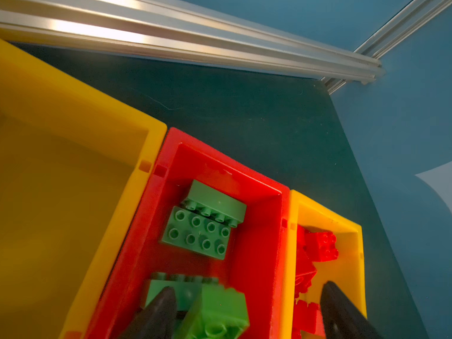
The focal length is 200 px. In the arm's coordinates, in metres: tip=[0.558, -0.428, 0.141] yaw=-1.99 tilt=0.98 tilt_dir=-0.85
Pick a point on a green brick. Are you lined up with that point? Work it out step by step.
Green brick: at (187, 285)
Where the gripper would land, going straight down: (188, 283)
Gap right in the image ≈ 0.000 m
Gap up in the image ≈ -0.001 m
Image right, in the arm's axes = (cos(yaw), sin(yaw)) = (cos(-1.99), sin(-1.99)) = (-0.407, -0.913)
Image up, in the arm's axes = (-sin(yaw), cos(yaw)) = (0.913, -0.407)
Move = gap right * image right + gap up * image up = 0.000 * (-0.407, -0.913) + (-0.001) * (0.913, -0.407) = (-0.001, 0.000) m
New position = tip + move = (0.558, -0.428) + (-0.001, 0.000) = (0.557, -0.428) m
Distance to move = sqrt((-0.001)^2 + 0.000^2) = 0.001 m
Lined up (within 0.02 m)? 0.001 < 0.02, so yes
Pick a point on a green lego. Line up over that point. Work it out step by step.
Green lego: at (205, 201)
Where the gripper would land, going straight down: (188, 283)
Gap right in the image ≈ 0.011 m
Gap up in the image ≈ 0.066 m
Image right, in the arm's axes = (cos(yaw), sin(yaw)) = (cos(-1.99), sin(-1.99)) = (-0.407, -0.913)
Image up, in the arm's axes = (-sin(yaw), cos(yaw)) = (0.913, -0.407)
Move = gap right * image right + gap up * image up = 0.011 * (-0.407, -0.913) + 0.066 * (0.913, -0.407) = (0.056, -0.037) m
New position = tip + move = (0.558, -0.428) + (0.056, -0.037) = (0.614, -0.465) m
Distance to move = sqrt(0.056^2 + (-0.037)^2) = 0.067 m
Lined up to begin with (within 0.02 m)? 0.067 >= 0.02, so no
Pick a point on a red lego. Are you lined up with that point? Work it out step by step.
Red lego: at (321, 250)
Where the gripper would land, going straight down: (188, 283)
Gap right in the image ≈ 0.149 m
Gap up in the image ≈ 0.026 m
Image right, in the arm's axes = (cos(yaw), sin(yaw)) = (cos(-1.99), sin(-1.99)) = (-0.407, -0.913)
Image up, in the arm's axes = (-sin(yaw), cos(yaw)) = (0.913, -0.407)
Move = gap right * image right + gap up * image up = 0.149 * (-0.407, -0.913) + 0.026 * (0.913, -0.407) = (-0.037, -0.147) m
New position = tip + move = (0.558, -0.428) + (-0.037, -0.147) = (0.521, -0.575) m
Distance to move = sqrt((-0.037)^2 + (-0.147)^2) = 0.152 m
Lined up (within 0.02 m)? 0.152 >= 0.02, so no
